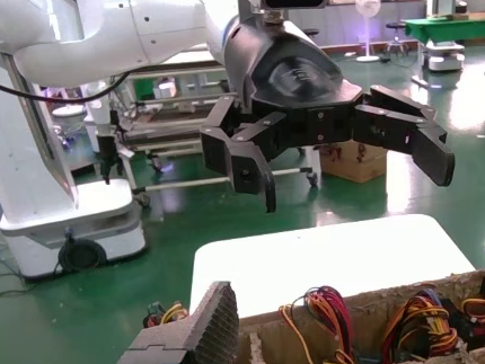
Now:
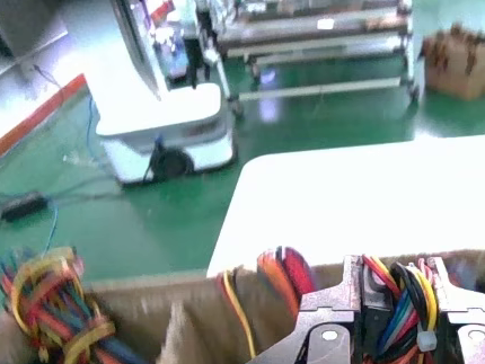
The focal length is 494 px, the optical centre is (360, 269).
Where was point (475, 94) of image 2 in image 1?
[367, 176]
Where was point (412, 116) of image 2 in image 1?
[313, 199]
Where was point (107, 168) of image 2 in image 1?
[7, 264]
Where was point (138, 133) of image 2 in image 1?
[46, 227]
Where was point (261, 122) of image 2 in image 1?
[165, 211]
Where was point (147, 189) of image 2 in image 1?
[55, 283]
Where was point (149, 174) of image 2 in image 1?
[58, 267]
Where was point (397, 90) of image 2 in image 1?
[297, 177]
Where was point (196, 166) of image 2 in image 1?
[109, 257]
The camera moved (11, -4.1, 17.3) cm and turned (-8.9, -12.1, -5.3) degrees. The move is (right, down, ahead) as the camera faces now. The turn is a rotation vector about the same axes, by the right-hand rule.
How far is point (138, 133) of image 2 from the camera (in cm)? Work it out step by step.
Match in image 1: (46, 227)
Lens distortion: small
Corrected for the turn = (46, 227) rotated by (8.9, 12.1, 5.3) degrees = (178, 134)
Disparity in x = 178 - 138 = 40 px
Pixels from centre = 178 - 360 = -182 px
Depth = (focal length × move right - pixels from centre × move ahead) / disparity = (494 × 11 - (-182) × 17.3) / 40 = (5434 - (-3148.6)) / 40 = 8582.6 / 40 = 214.6 cm
